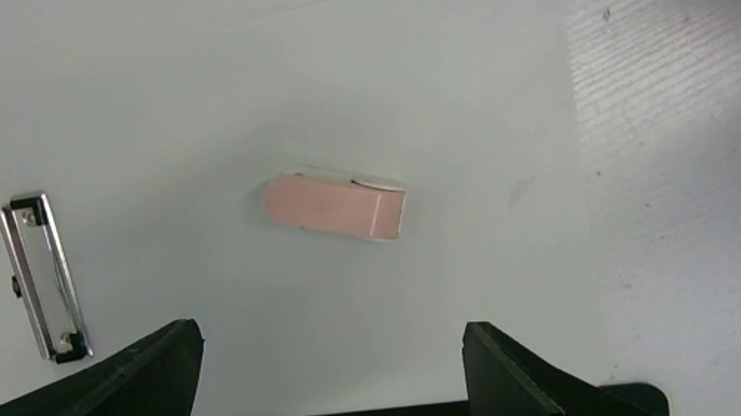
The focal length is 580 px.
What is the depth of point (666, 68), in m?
0.26
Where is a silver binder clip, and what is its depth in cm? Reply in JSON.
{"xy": [42, 281], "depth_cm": 32.2}
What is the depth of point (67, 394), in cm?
9.5
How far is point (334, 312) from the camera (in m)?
0.30
